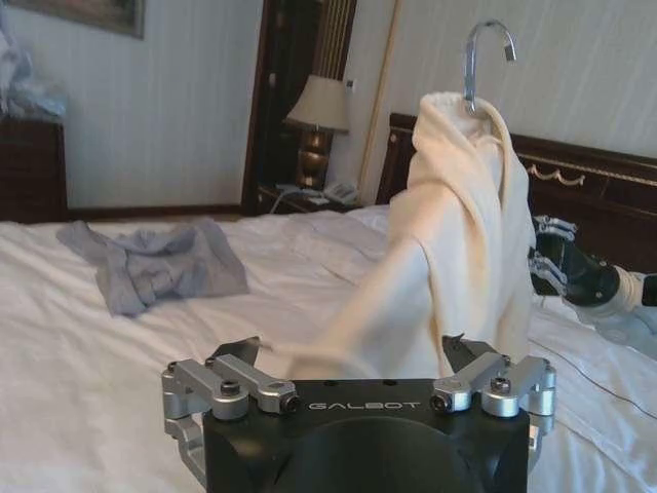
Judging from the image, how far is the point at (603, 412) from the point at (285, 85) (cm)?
Straight line: 348.0 cm.

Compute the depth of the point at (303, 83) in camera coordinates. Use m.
3.670 m from the camera.

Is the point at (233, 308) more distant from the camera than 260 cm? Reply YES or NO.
NO.

